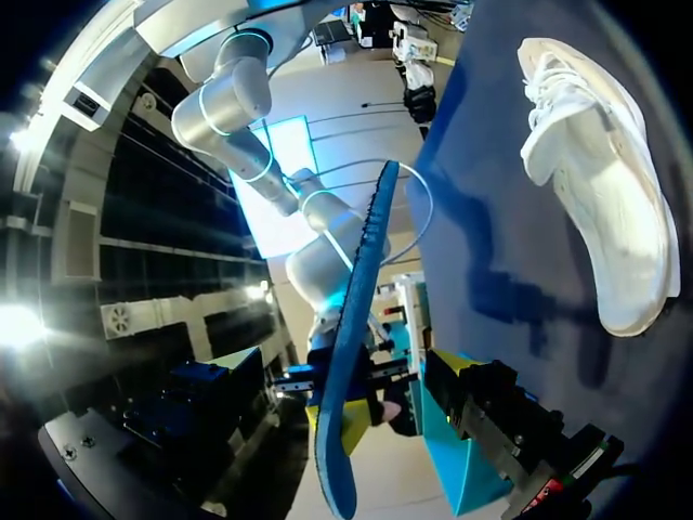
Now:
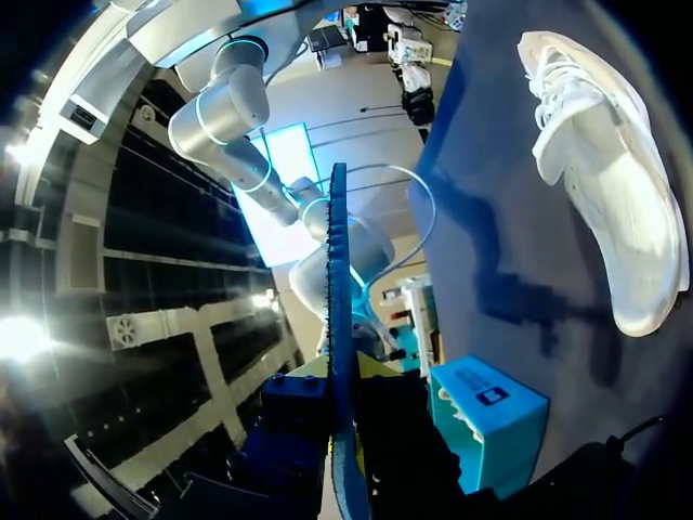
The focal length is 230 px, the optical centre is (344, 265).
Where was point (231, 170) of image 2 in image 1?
[232, 160]
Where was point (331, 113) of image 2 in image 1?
[333, 107]
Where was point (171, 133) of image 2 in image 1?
[174, 123]
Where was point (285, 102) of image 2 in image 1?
[287, 95]
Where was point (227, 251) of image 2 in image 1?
[223, 242]
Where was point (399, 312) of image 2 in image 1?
[392, 308]
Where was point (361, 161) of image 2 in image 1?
[360, 156]
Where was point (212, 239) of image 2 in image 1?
[209, 229]
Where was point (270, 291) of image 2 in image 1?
[264, 283]
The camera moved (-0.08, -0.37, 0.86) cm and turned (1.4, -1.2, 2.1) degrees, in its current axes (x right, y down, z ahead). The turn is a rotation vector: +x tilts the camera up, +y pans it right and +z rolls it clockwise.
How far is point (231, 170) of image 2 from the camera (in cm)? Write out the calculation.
Match in image 1: (232, 160)
Lens distortion: too large to triangulate
Depth by eye ~ 38.0 cm
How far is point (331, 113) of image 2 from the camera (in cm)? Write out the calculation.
Match in image 1: (333, 107)
Lens distortion: too large to triangulate
Depth by eye ~ 205.3 cm
